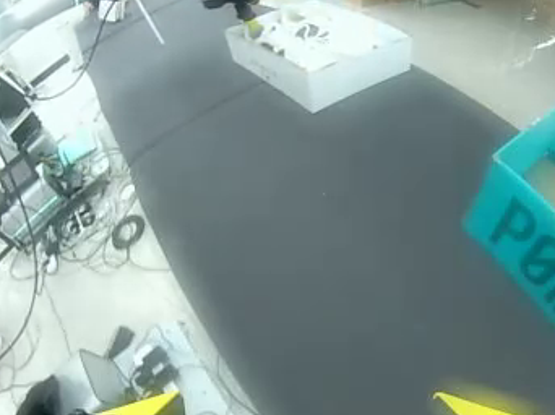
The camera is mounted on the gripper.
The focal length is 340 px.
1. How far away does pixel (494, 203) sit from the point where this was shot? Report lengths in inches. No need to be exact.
The camera is 15 in from pixel (494, 203).
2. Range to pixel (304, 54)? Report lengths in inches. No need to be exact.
I'd estimate 33 in.
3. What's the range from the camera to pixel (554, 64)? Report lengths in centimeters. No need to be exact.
I'd say 203 cm.
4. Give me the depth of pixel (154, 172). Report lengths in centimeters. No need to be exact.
That's 69 cm.
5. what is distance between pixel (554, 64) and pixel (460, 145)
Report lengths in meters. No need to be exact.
My estimate is 2.71 m.
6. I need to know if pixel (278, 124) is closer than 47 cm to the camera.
Nope
